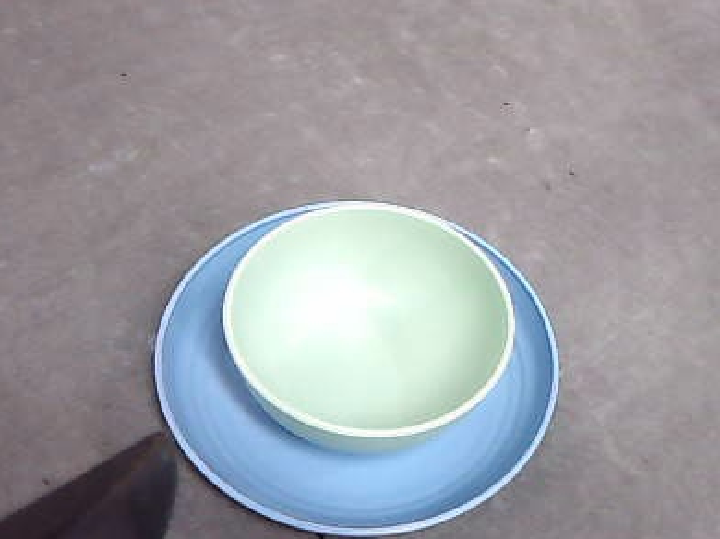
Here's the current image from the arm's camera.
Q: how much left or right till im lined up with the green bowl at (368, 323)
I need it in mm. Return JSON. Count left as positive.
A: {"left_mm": 57}
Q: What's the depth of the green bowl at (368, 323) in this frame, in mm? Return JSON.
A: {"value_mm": 461}
